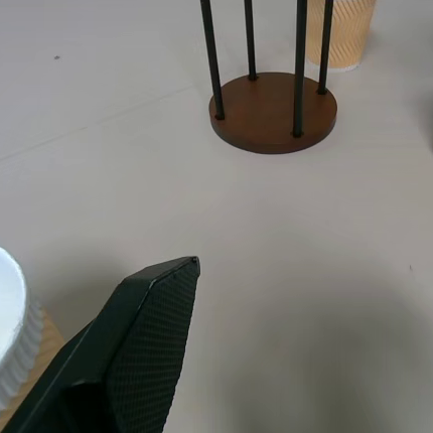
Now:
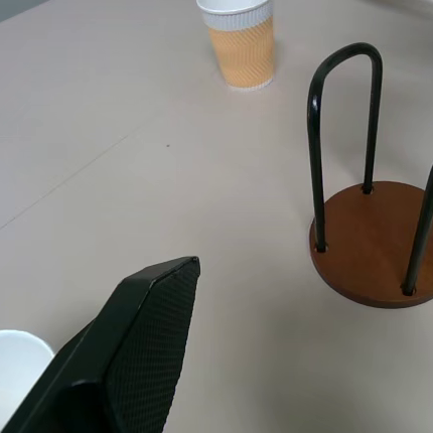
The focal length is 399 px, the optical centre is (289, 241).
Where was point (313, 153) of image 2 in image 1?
moved
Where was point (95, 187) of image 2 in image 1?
[144, 139]
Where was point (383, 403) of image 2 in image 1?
out of view
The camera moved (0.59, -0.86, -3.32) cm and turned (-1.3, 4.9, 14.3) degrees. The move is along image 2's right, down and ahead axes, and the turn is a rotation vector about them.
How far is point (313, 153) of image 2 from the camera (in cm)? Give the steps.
Same point in image 1: it moved, so can't triangulate
Estimated depth ≈ 19.3 cm
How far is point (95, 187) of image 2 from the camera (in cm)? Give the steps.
Same point in image 1: (144, 139)
Lens distortion: small
Corrected for the turn = (144, 139) rotated by (1.3, -4.9, -14.3) degrees = (80, 170)
Shift in y = 170 - 187 = -17 px
Pixels from centre = 170 - 241 = -71 px
Depth = (focal length · move down - pixels from centre · move ahead) / shift = (399 · (-0.86) - (-71) · (-3.32)) / (-17) = (-343.14 - 235.72) / (-17) = -578.86 / (-17) = 34.1 cm
